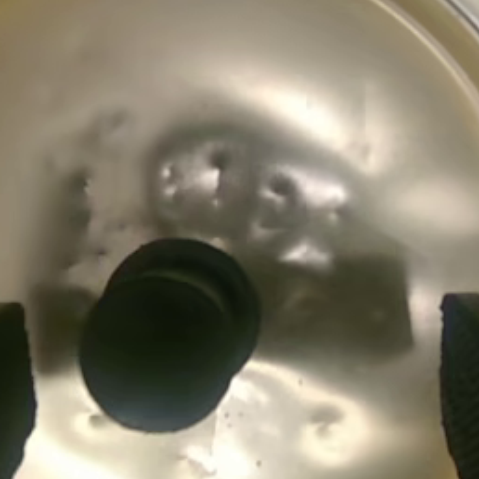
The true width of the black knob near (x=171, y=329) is 2.3 centimetres.
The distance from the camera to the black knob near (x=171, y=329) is 10.9 centimetres.
